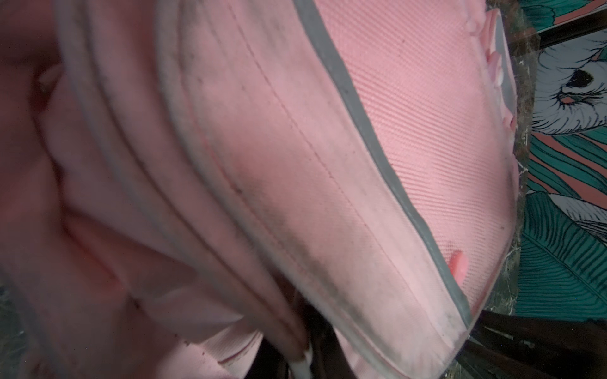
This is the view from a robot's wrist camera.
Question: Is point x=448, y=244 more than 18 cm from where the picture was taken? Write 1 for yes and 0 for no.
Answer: 0

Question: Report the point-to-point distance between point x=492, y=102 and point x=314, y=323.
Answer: 18.9 cm

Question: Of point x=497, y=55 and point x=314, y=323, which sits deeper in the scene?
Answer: point x=497, y=55

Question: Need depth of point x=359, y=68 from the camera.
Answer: 7.6 cm

